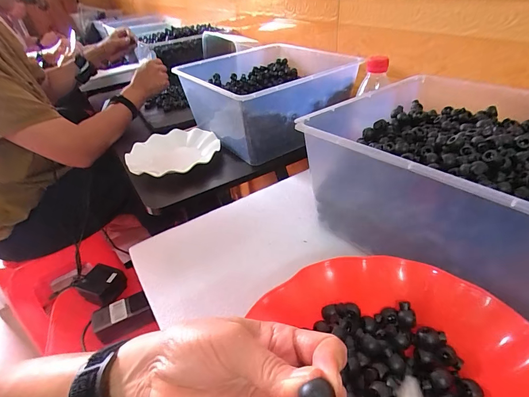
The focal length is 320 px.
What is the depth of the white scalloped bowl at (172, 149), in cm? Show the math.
Opposite edges: (124, 160), (220, 144)
Real size ≈ 19.8 cm
Size in pixels = √((220 - 124)² + (160 - 144)²) = 97 px
Distance = focal length × real size / size in pixels = 320 × 19.8 / 97 = 65.3 cm
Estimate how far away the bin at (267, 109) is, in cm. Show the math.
Opposite edges: (188, 102), (362, 61)
Real size ≈ 40.0 cm
Size in pixels = √((362 - 188)² + (102 - 61)²) = 179 px
Distance = focal length × real size / size in pixels = 320 × 40.0 / 179 = 71.5 cm
